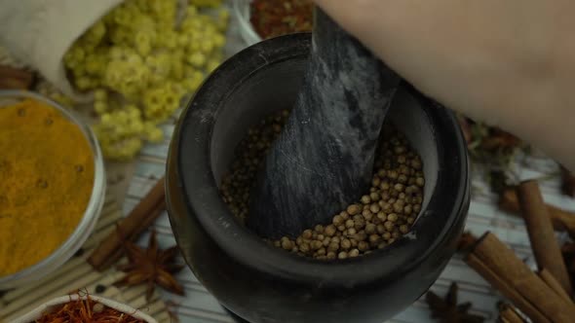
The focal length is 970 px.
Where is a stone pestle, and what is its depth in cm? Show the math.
Pixel: (325, 137)
Endpoints: (276, 238), (362, 46)
Apparent size = sqrt((362 - 276)^2 + (238 - 46)^2) = 210 px
Real size: about 7.2 cm
Depth = focal length * real size / apparent size = 970 * 7.2 / 210 = 33.3 cm
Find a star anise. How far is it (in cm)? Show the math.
Pixel: (151, 268)
Endpoints: (128, 259), (182, 287)
Apparent size = sqrt((182 - 128)^2 + (287 - 259)^2) = 61 px
Real size: about 2.7 cm
Depth = focal length * real size / apparent size = 970 * 2.7 / 61 = 42.9 cm
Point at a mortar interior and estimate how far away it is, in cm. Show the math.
Pixel: (285, 94)
Endpoints: (220, 106), (433, 133)
Apparent size = sqrt((433 - 220)^2 + (133 - 106)^2) = 215 px
Real size: about 7.9 cm
Depth = focal length * real size / apparent size = 970 * 7.9 / 215 = 35.6 cm
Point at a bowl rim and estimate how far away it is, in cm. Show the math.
Pixel: (278, 258)
Endpoints: (172, 144), (453, 229)
Apparent size = sqrt((453 - 172)^2 + (229 - 144)^2) = 294 px
Real size: about 9.8 cm
Depth = focal length * real size / apparent size = 970 * 9.8 / 294 = 32.3 cm
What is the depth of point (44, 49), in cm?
45.6
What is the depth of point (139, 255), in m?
0.434
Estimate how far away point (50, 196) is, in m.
0.432
